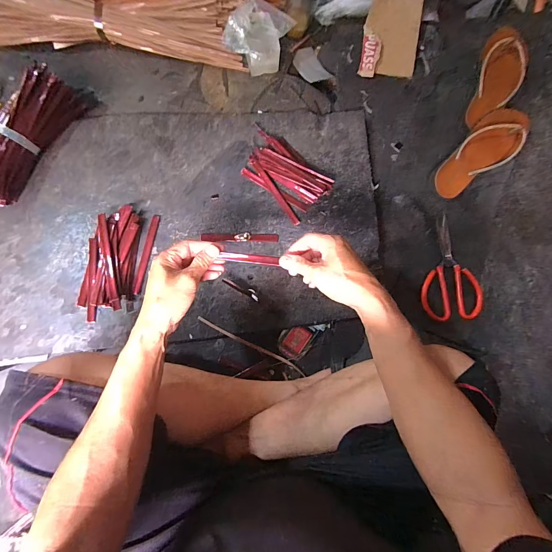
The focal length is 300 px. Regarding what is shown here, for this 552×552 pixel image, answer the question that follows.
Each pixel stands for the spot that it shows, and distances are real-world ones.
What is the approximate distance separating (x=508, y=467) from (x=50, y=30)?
0.964 metres

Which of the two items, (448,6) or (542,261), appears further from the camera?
(448,6)

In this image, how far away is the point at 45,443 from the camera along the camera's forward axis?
1.027 ft

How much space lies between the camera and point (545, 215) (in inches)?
24.31

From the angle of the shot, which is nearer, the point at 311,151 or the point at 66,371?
the point at 66,371

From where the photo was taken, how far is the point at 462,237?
2.067ft

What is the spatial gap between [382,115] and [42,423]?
0.751m

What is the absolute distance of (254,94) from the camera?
2.022 ft

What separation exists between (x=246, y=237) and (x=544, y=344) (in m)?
0.619

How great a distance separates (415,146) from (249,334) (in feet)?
1.677

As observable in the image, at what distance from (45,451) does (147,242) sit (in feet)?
1.101

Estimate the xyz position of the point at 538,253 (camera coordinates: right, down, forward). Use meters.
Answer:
(0.524, -0.045, 0.607)

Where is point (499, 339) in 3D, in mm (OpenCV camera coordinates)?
(447, 126, 607)

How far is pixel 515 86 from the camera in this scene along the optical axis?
0.606 metres

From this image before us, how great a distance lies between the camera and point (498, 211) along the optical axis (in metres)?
0.628

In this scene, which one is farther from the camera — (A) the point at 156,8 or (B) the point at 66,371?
(A) the point at 156,8

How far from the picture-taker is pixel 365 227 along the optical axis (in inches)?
22.64

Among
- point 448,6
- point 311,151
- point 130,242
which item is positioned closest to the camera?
point 130,242

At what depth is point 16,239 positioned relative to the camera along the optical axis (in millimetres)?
537

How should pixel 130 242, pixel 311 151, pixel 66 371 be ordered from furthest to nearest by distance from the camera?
1. pixel 311 151
2. pixel 130 242
3. pixel 66 371

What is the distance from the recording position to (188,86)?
0.609 m

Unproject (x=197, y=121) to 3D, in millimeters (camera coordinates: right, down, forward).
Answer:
(-150, -295, 579)

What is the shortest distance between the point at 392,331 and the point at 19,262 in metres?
0.613
